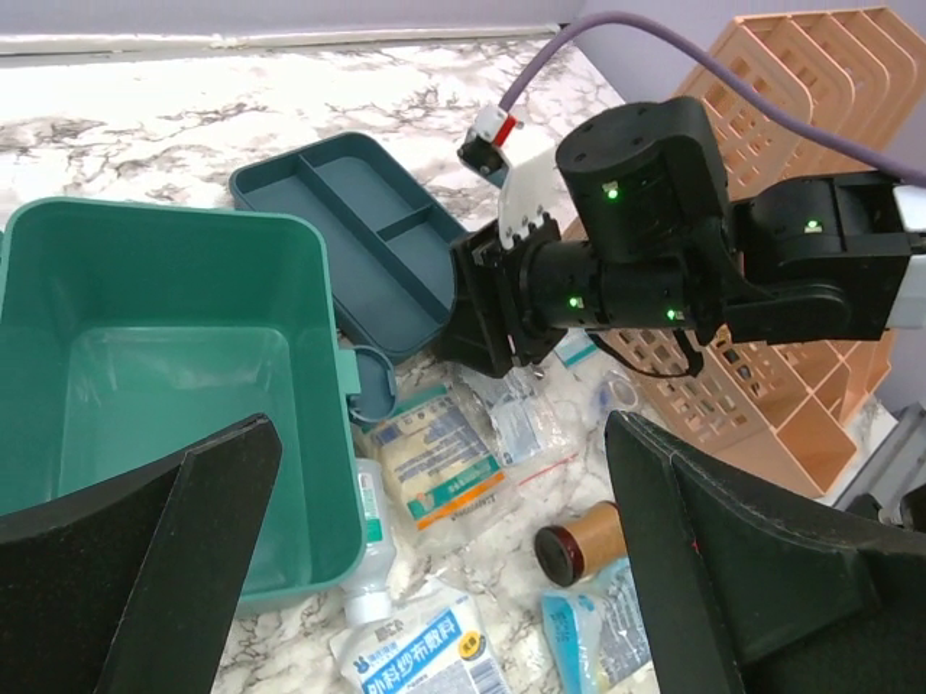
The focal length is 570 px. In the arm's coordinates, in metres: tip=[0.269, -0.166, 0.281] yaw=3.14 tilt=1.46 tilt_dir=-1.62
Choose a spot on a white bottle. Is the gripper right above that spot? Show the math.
White bottle: at (368, 603)
Going straight down, the gripper lands at: (329, 567)
Gap right in the picture ≈ 0.034 m
Gap up in the picture ≈ -0.007 m
Picture right, in the arm's axes = (cos(yaw), sin(yaw)) = (cos(3.14), sin(3.14)) = (-1.000, 0.002)
Picture up, in the arm's axes = (-sin(yaw), cos(yaw)) = (-0.002, -1.000)
Move = gap right · picture right + gap up · picture up = 0.034 · (-1.000, 0.002) + (-0.007) · (-0.002, -1.000) = (-0.034, 0.007) m
New position = tip + move = (0.269, -0.166) + (-0.034, 0.007) = (0.235, -0.159) m
Distance to move = √((-0.034)² + 0.007²) = 0.035 m
Lined up (within 0.02 m)? 0.035 ≥ 0.02, so no
